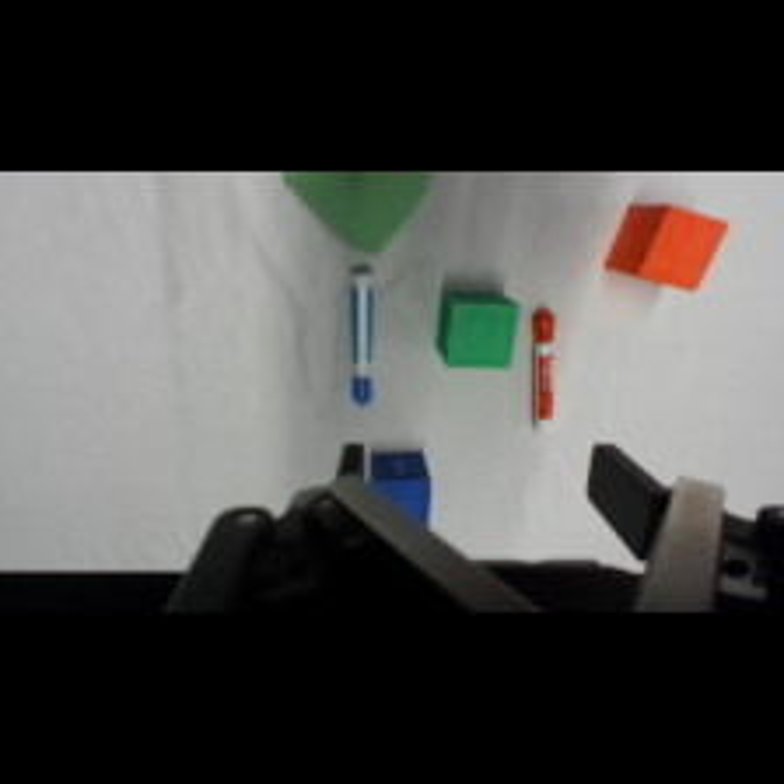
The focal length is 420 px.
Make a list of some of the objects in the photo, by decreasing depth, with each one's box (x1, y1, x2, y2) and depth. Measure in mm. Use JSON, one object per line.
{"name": "blue cube", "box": [371, 452, 430, 528], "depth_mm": 392}
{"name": "red marker", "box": [532, 308, 556, 430], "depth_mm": 386}
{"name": "blue marker", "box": [350, 270, 374, 406], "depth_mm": 364}
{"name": "green cube", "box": [438, 290, 522, 368], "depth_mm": 345}
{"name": "orange cube", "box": [606, 206, 728, 290], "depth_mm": 328}
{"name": "light green block", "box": [284, 172, 430, 252], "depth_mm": 317}

